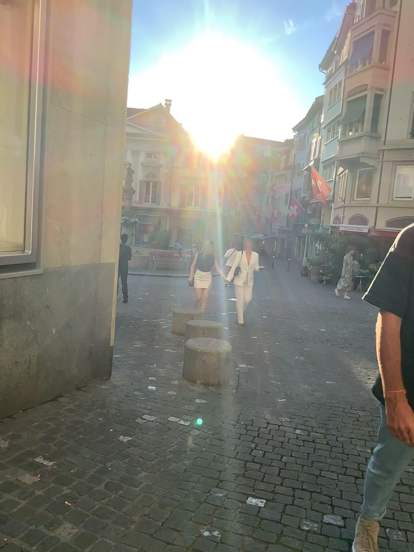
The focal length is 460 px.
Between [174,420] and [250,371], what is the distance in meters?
1.67

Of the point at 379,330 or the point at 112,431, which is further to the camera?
the point at 112,431

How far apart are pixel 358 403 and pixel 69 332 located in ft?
8.75

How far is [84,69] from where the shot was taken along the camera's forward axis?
3.58m

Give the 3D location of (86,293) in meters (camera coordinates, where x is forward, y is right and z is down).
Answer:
(4.01, -1.05, 0.20)

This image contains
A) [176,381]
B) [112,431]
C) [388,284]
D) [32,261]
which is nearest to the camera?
[388,284]

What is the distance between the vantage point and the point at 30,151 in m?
3.29

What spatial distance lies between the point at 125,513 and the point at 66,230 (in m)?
2.17

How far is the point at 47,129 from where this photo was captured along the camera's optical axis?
3275 mm

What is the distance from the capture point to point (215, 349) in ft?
15.1

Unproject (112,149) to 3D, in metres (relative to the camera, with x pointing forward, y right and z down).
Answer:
(4.09, -0.84, -1.08)

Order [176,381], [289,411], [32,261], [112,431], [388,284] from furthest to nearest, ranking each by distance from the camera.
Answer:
[176,381] > [289,411] > [32,261] > [112,431] > [388,284]

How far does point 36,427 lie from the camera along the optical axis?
9.94 feet

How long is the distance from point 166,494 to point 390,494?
119 centimetres

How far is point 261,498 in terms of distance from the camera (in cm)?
252

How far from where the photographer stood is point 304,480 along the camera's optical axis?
2.75 meters

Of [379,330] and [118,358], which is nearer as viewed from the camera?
[379,330]

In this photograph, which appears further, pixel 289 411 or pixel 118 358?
pixel 118 358

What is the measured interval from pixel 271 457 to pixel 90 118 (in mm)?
2900

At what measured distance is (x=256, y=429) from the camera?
3484 mm

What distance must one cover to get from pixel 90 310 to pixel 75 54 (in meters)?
2.09

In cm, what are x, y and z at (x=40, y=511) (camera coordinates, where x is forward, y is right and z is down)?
(217, -78, 114)

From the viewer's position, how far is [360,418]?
12.7ft
